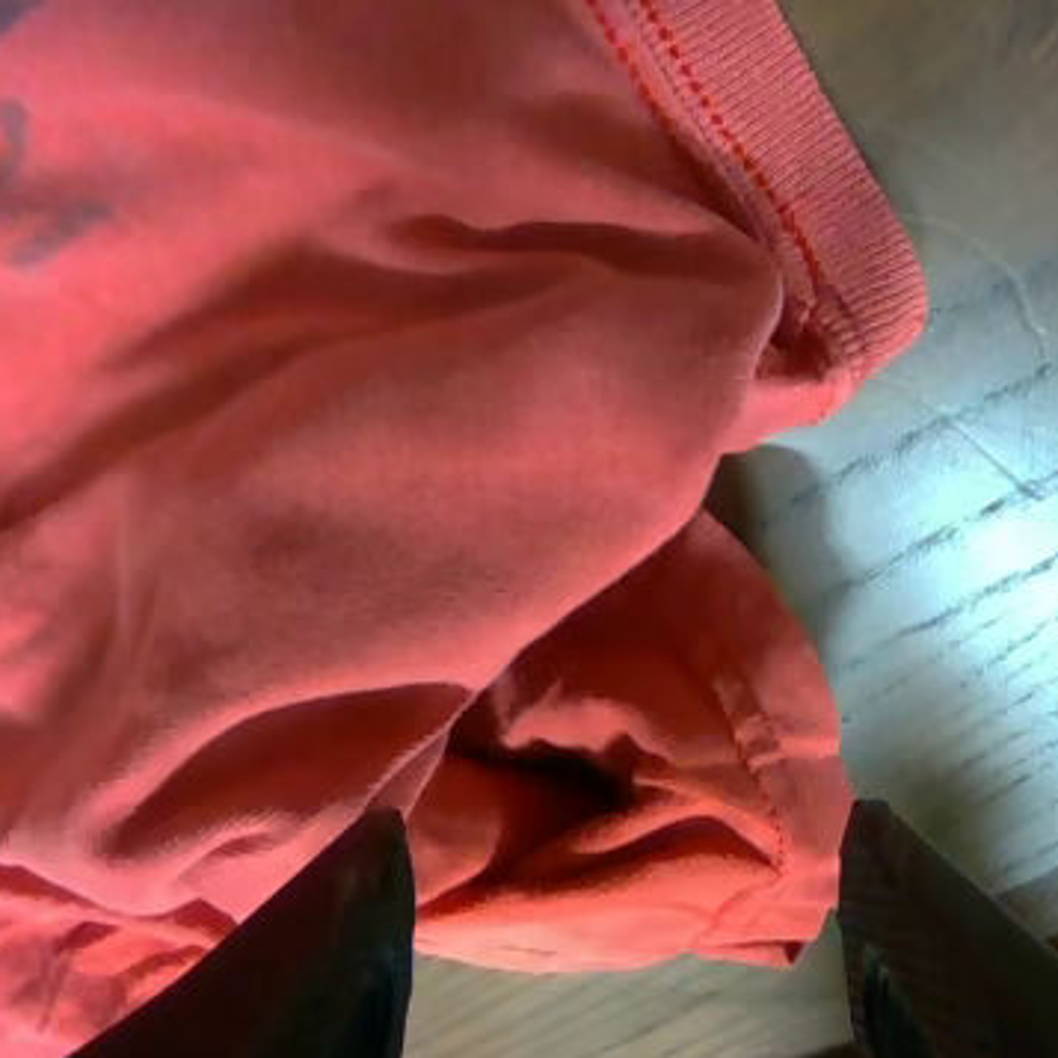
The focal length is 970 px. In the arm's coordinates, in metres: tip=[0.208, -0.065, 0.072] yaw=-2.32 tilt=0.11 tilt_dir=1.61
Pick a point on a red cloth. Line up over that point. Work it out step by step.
Red cloth: pixel (250, 324)
Where the gripper would land: (651, 573)
Offset right in the image ~ -0.066 m
Offset up in the image ~ 0.030 m
Image right, in the arm's axes = (cos(yaw), sin(yaw)) = (cos(-2.32), sin(-2.32)) = (-0.681, -0.732)
Image up, in the arm's axes = (-sin(yaw), cos(yaw)) = (0.732, -0.681)
Move = offset right * image right + offset up * image up = -0.066 * (-0.681, -0.732) + 0.030 * (0.732, -0.681) = (0.067, 0.028) m
Goal = tip + move = (0.208, -0.065) + (0.067, 0.028) = (0.275, -0.037) m
Length of the move = sqrt(0.067**2 + 0.028**2) = 0.073 m
Lined up before moving (within 0.02 m)? 0.073 >= 0.02, so no
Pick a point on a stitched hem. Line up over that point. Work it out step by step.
Stitched hem: pixel (718, 63)
Where the gripper would land: (651, 573)
Offset right in the image ~ 0.007 m
Offset up in the image ~ 0.068 m
Image right, in the arm's axes = (cos(yaw), sin(yaw)) = (cos(-2.32), sin(-2.32)) = (-0.681, -0.732)
Image up, in the arm's axes = (-sin(yaw), cos(yaw)) = (0.732, -0.681)
Move = offset right * image right + offset up * image up = 0.007 * (-0.681, -0.732) + 0.068 * (0.732, -0.681) = (0.045, -0.051) m
Goal = tip + move = (0.208, -0.065) + (0.045, -0.051) = (0.253, -0.116) m
Length of the move = sqrt(0.045**2 + (-0.051)**2) = 0.068 m
Lined up before moving (within 0.02 m)? 0.068 >= 0.02, so no
